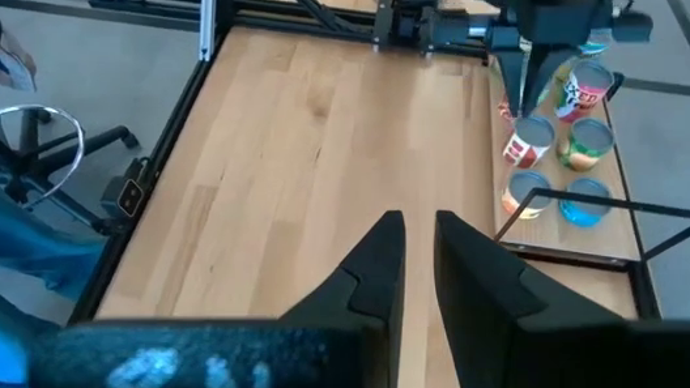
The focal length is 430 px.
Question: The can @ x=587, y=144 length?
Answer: Approximately 85 mm

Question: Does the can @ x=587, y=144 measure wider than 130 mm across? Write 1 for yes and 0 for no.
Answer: 0

